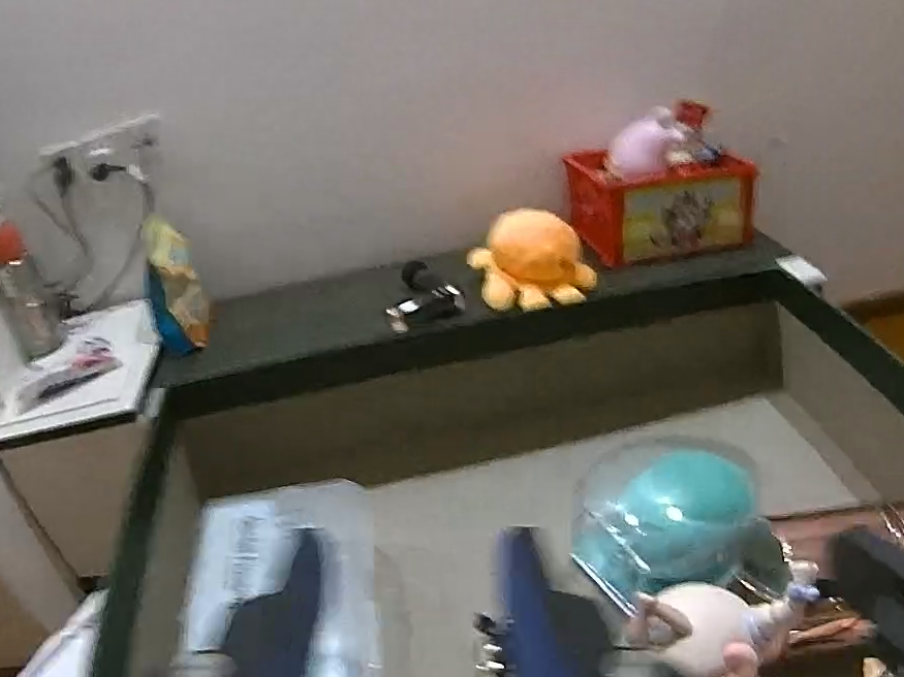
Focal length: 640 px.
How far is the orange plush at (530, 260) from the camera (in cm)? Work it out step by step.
Actual size ~ 17.0 cm
Edge pixels: (480, 279), (579, 243)
Apparent size = sqrt((579 - 480)**2 + (279 - 243)**2) = 105 px
Depth = focal length * actual size / apparent size = 640 * 17.0 / 105 = 103.6 cm
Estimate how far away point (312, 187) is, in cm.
112.7
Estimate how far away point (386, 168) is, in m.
1.129
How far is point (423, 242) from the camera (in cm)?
121.9
